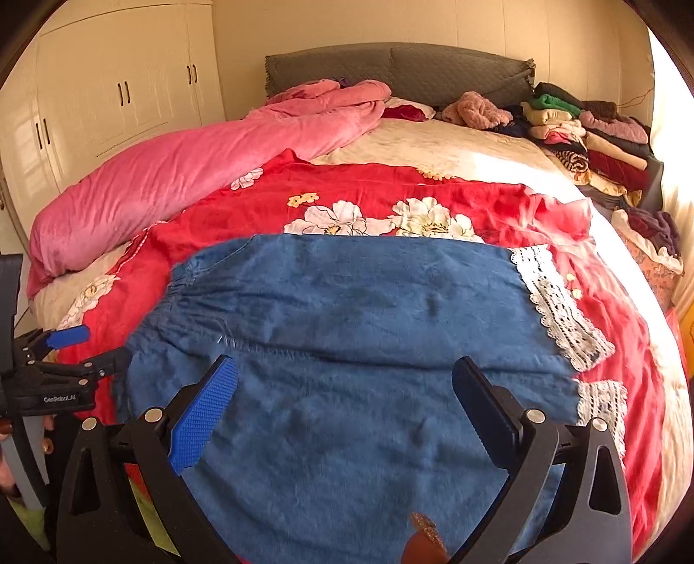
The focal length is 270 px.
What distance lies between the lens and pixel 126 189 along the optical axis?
1.295 feet

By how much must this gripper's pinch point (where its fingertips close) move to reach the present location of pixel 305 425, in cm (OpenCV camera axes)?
(-3.0, 6.6, 4.6)

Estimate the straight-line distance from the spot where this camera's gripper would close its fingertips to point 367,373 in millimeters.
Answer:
80

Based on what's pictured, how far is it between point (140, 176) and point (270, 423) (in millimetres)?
563

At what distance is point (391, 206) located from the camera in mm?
405

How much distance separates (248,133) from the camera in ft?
1.895

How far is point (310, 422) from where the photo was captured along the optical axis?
17.6 centimetres

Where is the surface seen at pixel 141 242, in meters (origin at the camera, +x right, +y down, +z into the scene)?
(-0.391, -0.083, 0.399)

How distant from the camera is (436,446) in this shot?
0.155 m

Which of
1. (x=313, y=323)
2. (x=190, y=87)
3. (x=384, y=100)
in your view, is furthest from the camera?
(x=190, y=87)

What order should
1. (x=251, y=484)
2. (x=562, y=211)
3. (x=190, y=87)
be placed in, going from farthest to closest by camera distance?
(x=190, y=87)
(x=562, y=211)
(x=251, y=484)

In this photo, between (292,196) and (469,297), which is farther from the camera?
(292,196)

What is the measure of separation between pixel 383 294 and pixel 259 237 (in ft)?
0.573

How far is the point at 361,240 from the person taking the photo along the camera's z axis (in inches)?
13.18

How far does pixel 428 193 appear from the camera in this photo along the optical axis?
41.0 cm

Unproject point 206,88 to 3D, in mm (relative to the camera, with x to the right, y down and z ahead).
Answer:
(-1420, -2026, 1903)

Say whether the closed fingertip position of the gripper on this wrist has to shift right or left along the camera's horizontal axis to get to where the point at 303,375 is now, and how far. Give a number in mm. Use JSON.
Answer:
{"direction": "left", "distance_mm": 33}

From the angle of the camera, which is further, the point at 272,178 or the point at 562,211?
the point at 272,178

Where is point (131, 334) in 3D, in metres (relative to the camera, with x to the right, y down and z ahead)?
(-0.244, 0.056, 0.229)

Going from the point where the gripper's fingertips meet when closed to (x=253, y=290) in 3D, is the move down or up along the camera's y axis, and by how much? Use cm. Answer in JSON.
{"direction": "up", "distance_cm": 3.1}

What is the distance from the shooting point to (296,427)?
17.4 centimetres

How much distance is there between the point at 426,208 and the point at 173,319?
0.383m

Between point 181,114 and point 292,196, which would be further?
point 181,114

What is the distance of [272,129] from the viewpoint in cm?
62.4

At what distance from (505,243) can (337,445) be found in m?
0.353

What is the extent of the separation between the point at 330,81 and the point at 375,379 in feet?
4.794

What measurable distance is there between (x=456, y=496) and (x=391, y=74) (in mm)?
2148
